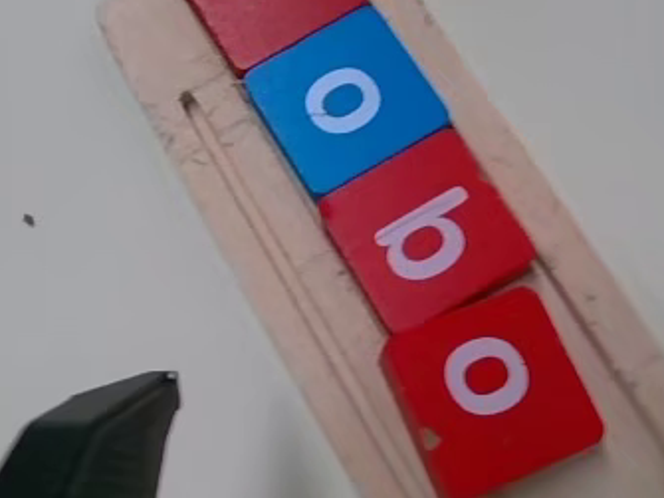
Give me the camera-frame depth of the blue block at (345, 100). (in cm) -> About 15.2 centimeters.
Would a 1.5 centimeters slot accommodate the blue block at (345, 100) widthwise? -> no
